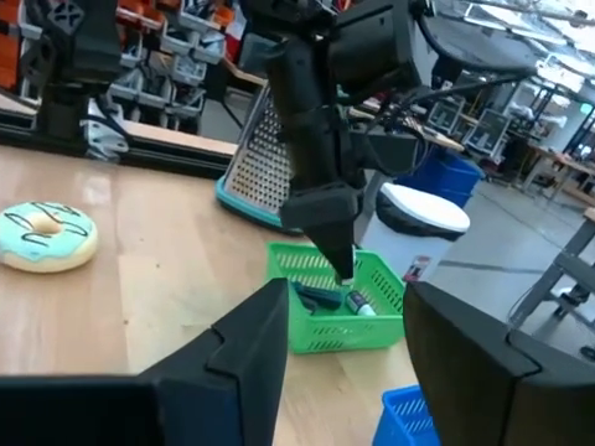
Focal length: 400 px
Input: For a robot that picked up the donut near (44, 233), which way would it carry it to reach the green basket near (335, 330), left or right in the frame?
Output: right
Input: Does 300 mm of forward motion undershoot the donut, in terms of where the gripper's fingertips end up? (Y/N)
Output: N
Input: In the direction the gripper is pointing, would moving 300 mm take the fingertips beyond the green basket near (335, 330)? (Y/N)
Output: Y
Input: quick one: in the image, would the donut go down or up to get to the green basket near (335, 330)?
Output: down
